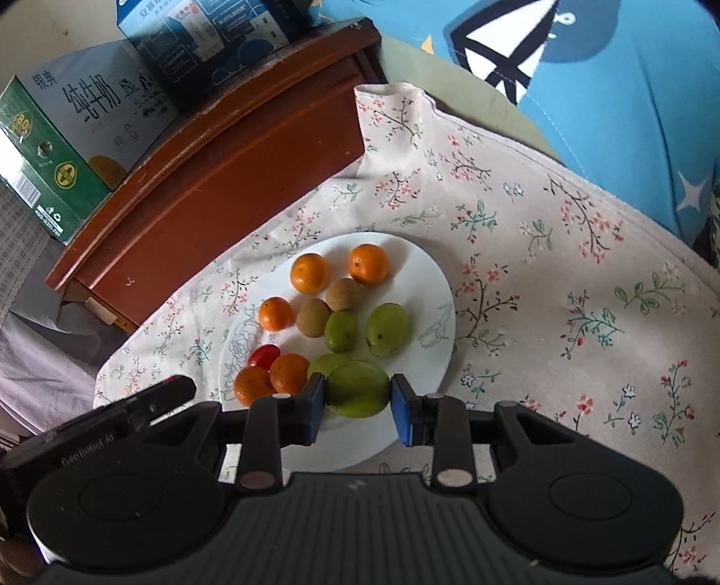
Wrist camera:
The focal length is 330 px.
the floral tablecloth @ x=563, y=288 depth from viewpoint = 18.8 cm
the green plum-like fruit @ x=358, y=389 distance to camera = 13.0 cm
3D dist the green plum-like fruit @ x=358, y=389 to the floral tablecloth @ x=563, y=288 = 15.2 cm
deeper of the surface at x=281, y=173 and the surface at x=552, y=147 = the surface at x=281, y=173
